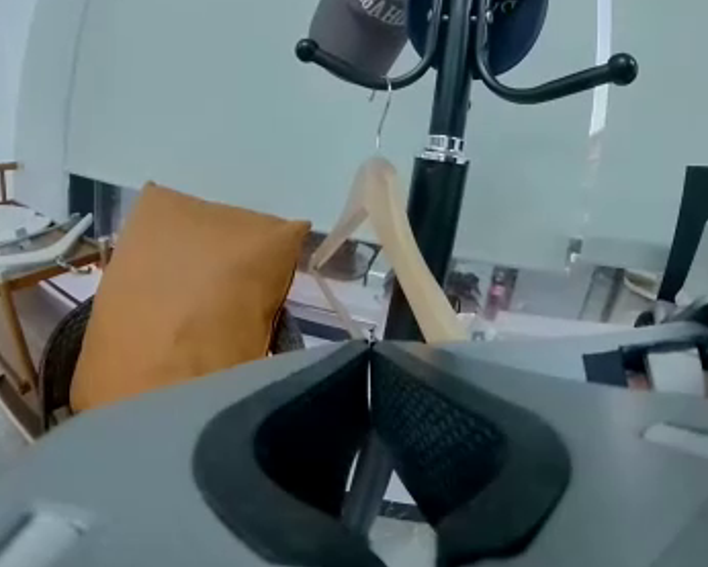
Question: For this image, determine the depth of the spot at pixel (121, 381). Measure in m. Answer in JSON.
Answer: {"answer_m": 0.503}

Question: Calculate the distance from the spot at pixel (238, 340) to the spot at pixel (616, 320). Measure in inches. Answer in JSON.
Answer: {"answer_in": 66.6}

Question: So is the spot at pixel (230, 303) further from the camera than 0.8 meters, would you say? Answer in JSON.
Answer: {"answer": false}

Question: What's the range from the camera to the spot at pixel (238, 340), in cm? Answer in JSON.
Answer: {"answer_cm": 53.6}

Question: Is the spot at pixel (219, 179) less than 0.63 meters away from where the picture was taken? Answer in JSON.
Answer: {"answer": false}

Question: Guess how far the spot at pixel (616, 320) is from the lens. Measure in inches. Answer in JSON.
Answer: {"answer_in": 51.5}

